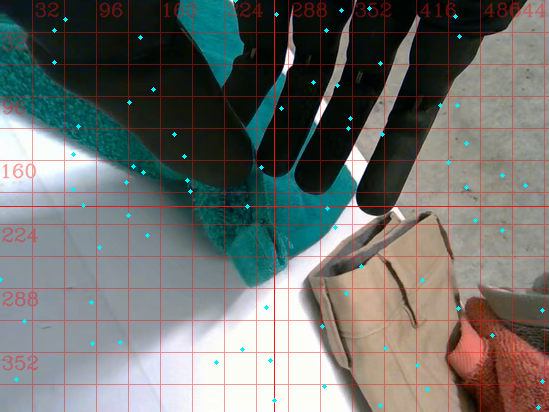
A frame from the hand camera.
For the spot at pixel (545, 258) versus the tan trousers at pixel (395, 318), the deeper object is the spot at pixel (545, 258).
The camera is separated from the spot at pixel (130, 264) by 14.9 cm.
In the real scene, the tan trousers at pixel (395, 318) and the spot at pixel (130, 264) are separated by 15.7 cm, point to point.
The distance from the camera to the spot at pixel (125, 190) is 16.9 cm.
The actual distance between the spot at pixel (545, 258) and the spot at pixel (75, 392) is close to 63.3 cm.
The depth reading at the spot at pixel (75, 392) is 11.1 cm.
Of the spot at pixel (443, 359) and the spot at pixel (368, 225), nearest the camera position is the spot at pixel (443, 359).
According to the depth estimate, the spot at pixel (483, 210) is 54.5 cm from the camera.
